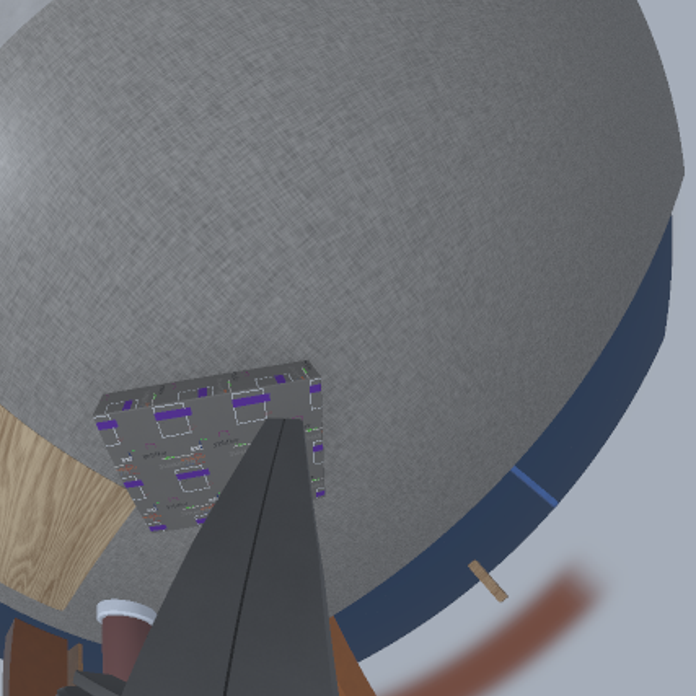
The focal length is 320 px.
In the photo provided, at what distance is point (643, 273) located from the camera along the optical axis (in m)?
0.491

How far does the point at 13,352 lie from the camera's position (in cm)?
13.7

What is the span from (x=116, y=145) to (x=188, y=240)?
8.3 cm

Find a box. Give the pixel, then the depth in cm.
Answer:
(202,436), 19.1 cm

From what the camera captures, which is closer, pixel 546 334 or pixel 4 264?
pixel 4 264

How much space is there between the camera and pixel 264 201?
7.29 inches

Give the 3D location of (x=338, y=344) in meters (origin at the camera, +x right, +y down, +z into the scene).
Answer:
(-0.007, -0.003, 0.245)

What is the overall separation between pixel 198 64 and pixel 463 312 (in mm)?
295

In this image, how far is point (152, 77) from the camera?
0.398ft

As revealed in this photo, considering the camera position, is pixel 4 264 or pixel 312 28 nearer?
pixel 4 264

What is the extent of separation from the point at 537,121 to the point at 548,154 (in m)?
0.040

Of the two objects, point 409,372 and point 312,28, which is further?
point 409,372

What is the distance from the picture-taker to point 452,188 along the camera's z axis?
0.770 feet

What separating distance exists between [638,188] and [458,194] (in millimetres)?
525

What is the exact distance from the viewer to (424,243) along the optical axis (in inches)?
9.59

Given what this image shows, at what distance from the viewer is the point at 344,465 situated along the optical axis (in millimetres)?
295

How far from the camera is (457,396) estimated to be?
0.327 metres

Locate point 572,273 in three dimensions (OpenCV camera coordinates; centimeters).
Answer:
(30.3, -10.5, 35.0)
